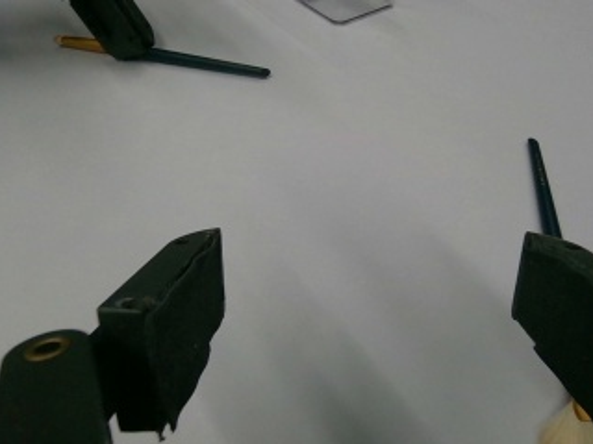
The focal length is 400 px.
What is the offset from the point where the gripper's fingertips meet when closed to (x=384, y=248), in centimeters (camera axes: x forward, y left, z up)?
(6.4, -2.1, -0.5)

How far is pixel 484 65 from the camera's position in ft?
0.827

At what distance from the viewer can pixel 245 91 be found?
0.250 meters

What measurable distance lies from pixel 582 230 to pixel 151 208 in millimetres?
202

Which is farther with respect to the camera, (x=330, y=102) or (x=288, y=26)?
(x=288, y=26)

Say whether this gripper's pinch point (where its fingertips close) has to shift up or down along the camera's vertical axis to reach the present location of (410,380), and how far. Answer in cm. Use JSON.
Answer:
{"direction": "down", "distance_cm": 5.0}

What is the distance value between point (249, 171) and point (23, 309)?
4.45 inches

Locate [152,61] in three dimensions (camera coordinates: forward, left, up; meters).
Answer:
(0.278, 0.096, 0.108)

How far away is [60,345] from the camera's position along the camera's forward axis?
0.065 meters

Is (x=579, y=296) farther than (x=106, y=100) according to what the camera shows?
No

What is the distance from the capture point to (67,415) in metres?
0.050

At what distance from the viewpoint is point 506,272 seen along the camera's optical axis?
0.163 metres

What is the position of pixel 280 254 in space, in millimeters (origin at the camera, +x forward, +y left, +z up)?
(178, 6, -14)

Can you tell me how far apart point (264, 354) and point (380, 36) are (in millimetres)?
234

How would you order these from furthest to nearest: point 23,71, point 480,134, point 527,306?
point 23,71 → point 480,134 → point 527,306

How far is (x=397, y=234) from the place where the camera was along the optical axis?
0.587 feet

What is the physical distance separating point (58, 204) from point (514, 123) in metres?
0.244

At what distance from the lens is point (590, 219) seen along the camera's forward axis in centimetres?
17.6

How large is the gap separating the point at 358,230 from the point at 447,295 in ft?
0.157

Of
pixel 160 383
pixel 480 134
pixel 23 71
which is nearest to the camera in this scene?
pixel 160 383

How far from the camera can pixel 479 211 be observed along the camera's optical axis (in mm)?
183

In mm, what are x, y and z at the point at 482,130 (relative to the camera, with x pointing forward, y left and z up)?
(216, -104, 51)

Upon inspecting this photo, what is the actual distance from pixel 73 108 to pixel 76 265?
0.387ft

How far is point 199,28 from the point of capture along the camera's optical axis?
0.301m

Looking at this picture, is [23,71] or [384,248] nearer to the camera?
[384,248]

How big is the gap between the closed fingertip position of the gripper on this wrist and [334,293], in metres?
0.058

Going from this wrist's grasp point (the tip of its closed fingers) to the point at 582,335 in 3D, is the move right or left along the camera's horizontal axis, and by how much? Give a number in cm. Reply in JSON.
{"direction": "right", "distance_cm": 3.6}
